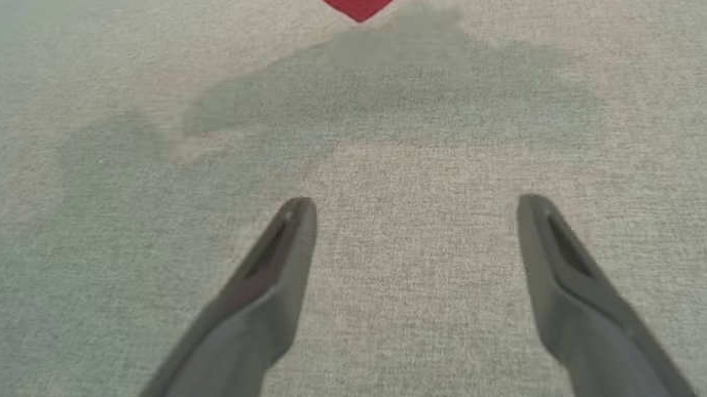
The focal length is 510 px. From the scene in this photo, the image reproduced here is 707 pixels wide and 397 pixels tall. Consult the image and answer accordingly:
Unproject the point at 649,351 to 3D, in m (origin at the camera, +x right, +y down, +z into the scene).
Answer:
(0.041, 0.021, 0.068)

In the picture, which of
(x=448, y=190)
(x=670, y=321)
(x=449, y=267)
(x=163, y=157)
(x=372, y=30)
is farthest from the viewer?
(x=372, y=30)

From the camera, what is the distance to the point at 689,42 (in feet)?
0.777

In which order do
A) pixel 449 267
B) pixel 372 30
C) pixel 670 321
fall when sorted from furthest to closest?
pixel 372 30 → pixel 449 267 → pixel 670 321

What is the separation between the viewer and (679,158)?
0.191 m

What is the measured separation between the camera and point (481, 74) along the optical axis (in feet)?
0.823

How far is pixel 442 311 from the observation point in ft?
0.572

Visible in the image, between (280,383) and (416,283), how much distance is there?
0.057 metres

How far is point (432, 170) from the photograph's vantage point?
0.214m

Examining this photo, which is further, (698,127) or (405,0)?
(405,0)

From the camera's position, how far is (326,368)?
174 millimetres

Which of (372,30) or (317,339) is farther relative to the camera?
(372,30)

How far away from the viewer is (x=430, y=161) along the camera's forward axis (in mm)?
217

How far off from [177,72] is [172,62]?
0.017 metres

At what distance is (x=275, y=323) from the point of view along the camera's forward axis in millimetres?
84

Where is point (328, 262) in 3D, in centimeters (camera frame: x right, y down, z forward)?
(-0.9, 2.4, 19.7)

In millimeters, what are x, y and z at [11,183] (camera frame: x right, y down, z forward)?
(-176, -8, 274)

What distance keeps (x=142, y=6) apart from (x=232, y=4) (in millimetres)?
89

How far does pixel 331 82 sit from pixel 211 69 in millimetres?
83

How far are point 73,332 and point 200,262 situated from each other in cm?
5.4

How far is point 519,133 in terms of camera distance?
0.217m

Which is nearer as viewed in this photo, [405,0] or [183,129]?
[183,129]

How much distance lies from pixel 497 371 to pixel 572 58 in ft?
0.543
